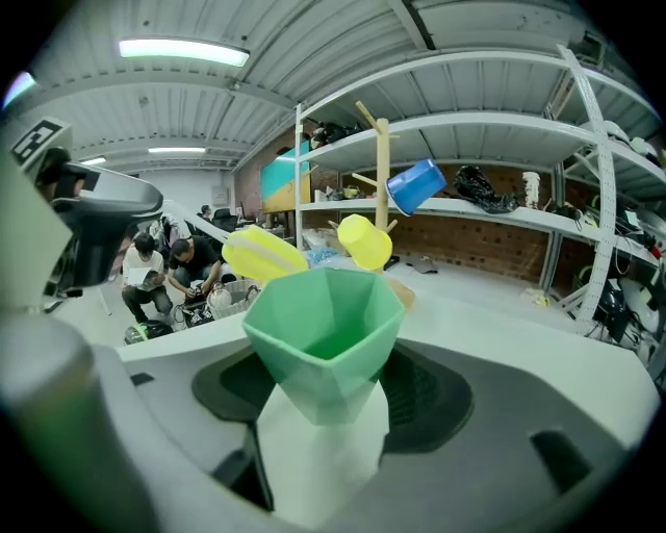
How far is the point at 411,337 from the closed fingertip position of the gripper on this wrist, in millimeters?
159

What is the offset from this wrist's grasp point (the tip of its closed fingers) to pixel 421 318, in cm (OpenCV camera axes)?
(16.2, 4.5, 13.2)

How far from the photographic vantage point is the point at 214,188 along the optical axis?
13.860 ft

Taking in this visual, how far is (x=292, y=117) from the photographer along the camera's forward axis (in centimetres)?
186.6

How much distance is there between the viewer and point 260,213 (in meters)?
2.578

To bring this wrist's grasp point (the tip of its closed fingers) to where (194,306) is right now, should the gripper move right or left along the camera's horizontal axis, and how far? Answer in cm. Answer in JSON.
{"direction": "left", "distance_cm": 132.5}

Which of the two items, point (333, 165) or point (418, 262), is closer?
point (418, 262)

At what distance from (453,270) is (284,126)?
3143 mm

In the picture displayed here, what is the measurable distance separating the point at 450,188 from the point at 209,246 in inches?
95.01

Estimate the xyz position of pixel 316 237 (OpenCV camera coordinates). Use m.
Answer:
(-0.135, -0.210, 1.429)

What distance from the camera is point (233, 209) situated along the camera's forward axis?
4868mm

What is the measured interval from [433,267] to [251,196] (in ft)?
13.916

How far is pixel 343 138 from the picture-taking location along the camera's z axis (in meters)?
0.881

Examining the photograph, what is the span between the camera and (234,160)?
389.5 cm

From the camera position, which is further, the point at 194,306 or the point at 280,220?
the point at 280,220

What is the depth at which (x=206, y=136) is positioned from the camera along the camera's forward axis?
2395 mm

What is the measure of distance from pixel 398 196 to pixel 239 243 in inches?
8.79

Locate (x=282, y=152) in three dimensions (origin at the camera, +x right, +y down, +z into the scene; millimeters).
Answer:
(-628, -1389, 1737)

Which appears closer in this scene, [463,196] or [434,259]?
[463,196]

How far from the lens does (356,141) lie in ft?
2.734

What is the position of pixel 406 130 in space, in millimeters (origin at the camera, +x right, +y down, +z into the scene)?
(394, -684, 639)

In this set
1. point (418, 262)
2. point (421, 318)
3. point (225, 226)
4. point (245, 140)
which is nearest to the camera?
point (421, 318)

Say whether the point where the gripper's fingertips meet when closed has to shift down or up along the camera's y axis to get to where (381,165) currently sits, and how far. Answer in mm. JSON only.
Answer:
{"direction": "up", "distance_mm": 223}

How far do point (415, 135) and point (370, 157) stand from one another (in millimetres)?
496

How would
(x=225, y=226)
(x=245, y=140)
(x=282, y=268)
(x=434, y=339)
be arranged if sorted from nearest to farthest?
(x=282, y=268), (x=434, y=339), (x=225, y=226), (x=245, y=140)

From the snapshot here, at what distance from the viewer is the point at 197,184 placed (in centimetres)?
372.9

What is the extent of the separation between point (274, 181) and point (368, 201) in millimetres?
1615
